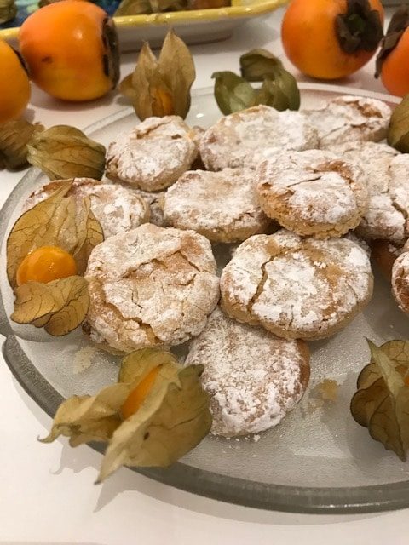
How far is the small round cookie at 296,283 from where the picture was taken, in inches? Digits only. 11.3
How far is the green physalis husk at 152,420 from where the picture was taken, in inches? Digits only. 9.3
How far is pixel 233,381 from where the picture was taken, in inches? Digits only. 10.6
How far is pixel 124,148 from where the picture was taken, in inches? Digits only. 13.4
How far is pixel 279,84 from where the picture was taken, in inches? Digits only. 14.6
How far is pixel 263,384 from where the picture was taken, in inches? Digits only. 10.6
